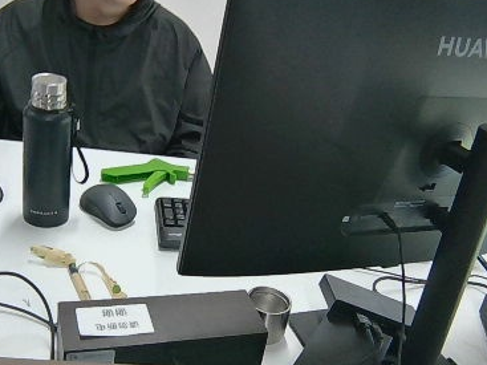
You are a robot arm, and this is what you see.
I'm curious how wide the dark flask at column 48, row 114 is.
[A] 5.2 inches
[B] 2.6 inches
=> [B]
